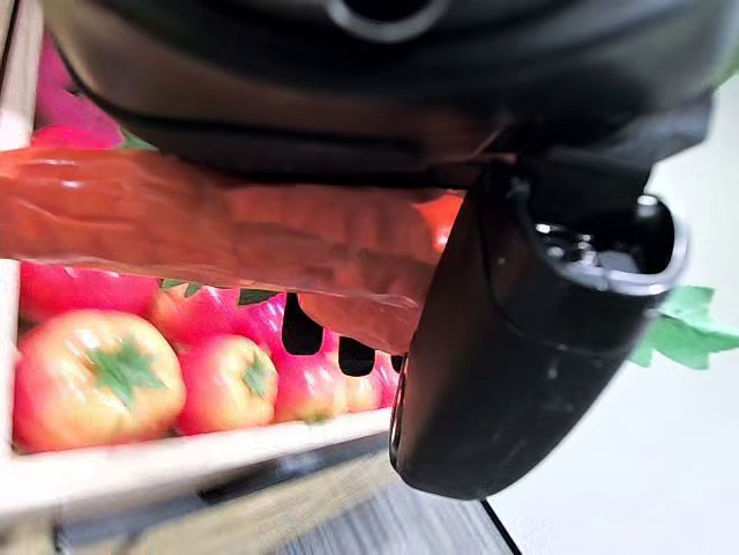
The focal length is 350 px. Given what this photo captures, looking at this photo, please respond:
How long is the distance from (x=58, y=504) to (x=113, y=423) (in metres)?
0.033

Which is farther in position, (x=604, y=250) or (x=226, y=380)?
(x=226, y=380)

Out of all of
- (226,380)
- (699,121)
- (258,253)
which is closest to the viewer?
(699,121)

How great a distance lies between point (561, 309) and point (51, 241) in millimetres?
101

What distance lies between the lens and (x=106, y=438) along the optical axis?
154 millimetres

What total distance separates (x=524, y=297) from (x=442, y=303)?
0.63 inches

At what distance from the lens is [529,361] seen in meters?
0.061

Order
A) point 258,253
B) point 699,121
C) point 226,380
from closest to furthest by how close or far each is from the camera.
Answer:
point 699,121
point 258,253
point 226,380

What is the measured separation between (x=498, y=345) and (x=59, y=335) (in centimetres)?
20.0

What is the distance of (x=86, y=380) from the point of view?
0.513 feet

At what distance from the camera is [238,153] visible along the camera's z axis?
0.066 metres

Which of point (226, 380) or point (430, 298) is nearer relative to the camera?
point (430, 298)

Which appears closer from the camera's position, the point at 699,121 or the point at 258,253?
the point at 699,121

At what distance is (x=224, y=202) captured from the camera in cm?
7.2

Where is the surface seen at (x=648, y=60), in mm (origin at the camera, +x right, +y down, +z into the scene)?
(32, -29, 43)

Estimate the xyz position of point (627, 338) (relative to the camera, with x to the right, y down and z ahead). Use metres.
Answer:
(0.038, 0.007, 0.056)

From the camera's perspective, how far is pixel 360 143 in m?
0.060

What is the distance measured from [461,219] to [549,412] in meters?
0.040

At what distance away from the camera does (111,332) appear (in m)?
0.175

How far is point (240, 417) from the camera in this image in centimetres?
21.0

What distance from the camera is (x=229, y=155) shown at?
0.219 ft

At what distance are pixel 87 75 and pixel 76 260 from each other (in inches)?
1.65

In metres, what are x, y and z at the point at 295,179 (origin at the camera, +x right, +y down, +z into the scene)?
(-0.019, -0.023, 0.072)
